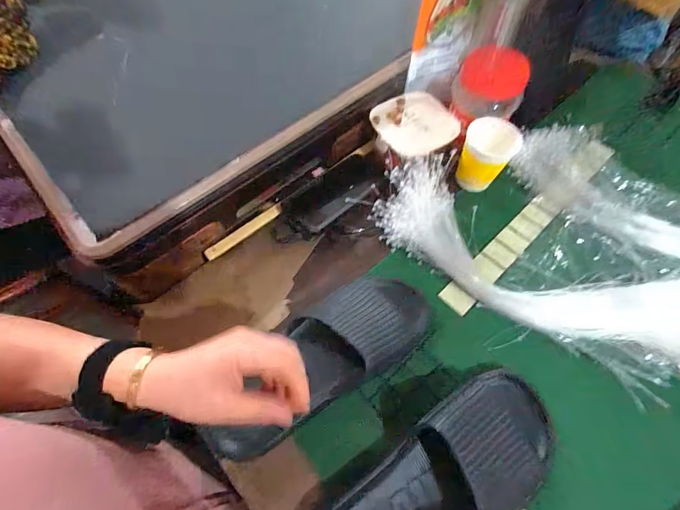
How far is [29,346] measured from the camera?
11.61 inches

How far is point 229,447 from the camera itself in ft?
1.127

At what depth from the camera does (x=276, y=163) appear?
450 mm

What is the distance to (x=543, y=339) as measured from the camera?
0.397 m

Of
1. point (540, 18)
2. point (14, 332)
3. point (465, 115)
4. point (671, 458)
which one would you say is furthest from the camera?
point (540, 18)

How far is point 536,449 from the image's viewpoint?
33.5 centimetres

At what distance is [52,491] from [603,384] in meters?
0.494

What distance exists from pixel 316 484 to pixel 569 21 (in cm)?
87.2

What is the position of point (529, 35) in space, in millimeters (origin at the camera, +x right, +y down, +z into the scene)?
(392, -456, 716)

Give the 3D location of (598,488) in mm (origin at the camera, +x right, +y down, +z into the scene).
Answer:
(250, 226, 334)

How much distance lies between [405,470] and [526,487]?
0.110m

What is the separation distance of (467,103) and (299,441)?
48.1cm

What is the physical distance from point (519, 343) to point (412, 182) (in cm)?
23.0

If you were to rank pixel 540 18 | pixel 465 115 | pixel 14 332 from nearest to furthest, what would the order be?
pixel 14 332 → pixel 465 115 → pixel 540 18

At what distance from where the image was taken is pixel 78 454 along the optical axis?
248 mm

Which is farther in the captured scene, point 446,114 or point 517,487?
point 446,114

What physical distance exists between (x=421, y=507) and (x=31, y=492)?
293mm

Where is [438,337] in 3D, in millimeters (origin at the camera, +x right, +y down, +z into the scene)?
(114, 96, 401)

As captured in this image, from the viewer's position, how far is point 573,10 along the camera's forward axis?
25.46 inches

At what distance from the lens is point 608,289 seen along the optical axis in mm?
403

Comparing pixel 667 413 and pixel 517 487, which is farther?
pixel 667 413

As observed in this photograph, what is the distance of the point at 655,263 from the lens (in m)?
0.439

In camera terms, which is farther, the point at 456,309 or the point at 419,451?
the point at 456,309
